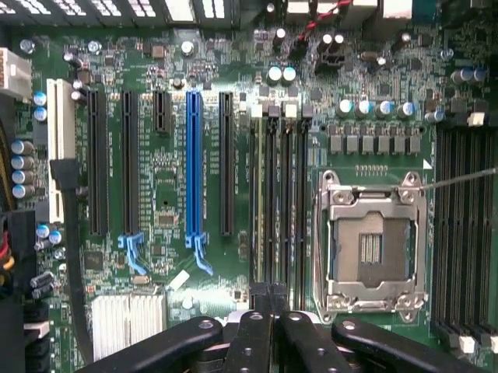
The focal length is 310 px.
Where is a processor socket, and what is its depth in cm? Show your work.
Location: (369, 252)
Opposite edges: (370, 186), (370, 311)
Size in the image = 311 - 186 = 125 px
True size ~ 8.4 cm
Depth = focal length * true size / size in the image = 310 * 8.4 / 125 = 20.8 cm
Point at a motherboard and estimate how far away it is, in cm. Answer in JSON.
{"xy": [258, 155], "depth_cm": 19.8}
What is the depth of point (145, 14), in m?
0.180
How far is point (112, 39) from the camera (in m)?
0.194
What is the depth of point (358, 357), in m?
0.094
